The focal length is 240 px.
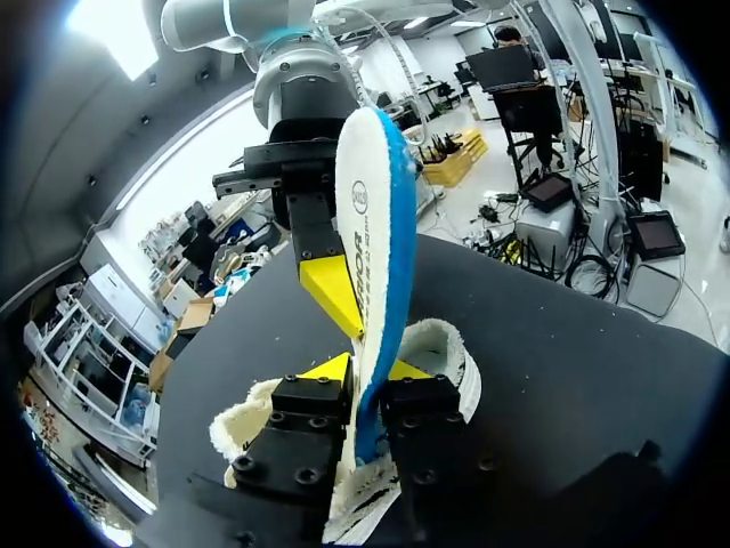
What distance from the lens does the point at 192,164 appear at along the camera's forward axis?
3.272m

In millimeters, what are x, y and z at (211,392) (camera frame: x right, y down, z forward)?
(-261, 209, 302)

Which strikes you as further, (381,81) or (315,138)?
(381,81)

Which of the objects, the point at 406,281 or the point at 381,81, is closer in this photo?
the point at 406,281

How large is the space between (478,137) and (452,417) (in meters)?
2.806

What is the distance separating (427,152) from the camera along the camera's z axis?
6.782ft

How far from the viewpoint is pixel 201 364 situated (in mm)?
391

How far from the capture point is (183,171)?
126.91 inches

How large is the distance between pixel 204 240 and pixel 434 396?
3.490 meters

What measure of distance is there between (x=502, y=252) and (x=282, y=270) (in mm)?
1097

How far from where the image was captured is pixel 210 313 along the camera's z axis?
46.54 inches

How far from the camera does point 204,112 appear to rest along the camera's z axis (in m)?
2.884

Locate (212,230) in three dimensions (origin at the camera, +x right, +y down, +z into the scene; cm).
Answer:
(-269.7, -65.7, 355.8)

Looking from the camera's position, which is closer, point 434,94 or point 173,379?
point 173,379

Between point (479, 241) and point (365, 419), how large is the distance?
137.9 centimetres

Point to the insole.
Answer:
(371, 206)

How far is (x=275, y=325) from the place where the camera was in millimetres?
348

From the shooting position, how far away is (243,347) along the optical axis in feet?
1.154
